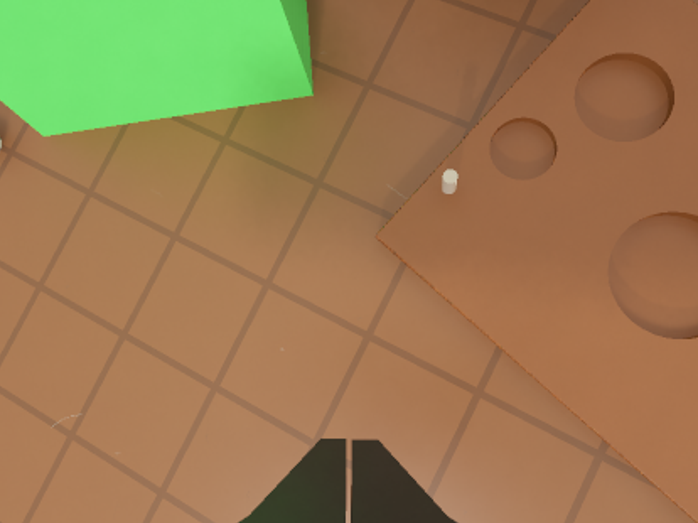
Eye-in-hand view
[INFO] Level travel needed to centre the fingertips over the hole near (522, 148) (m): 0.109
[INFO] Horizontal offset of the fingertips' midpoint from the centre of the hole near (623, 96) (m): 0.144
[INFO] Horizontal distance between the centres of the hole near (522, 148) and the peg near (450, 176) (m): 0.031
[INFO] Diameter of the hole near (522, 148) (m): 0.024
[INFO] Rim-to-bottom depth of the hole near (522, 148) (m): 0.004
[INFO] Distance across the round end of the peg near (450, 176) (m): 0.005
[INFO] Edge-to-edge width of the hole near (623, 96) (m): 0.034
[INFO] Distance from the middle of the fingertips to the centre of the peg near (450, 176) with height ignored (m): 0.085
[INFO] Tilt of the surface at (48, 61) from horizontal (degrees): 75
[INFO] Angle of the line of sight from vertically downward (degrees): 12
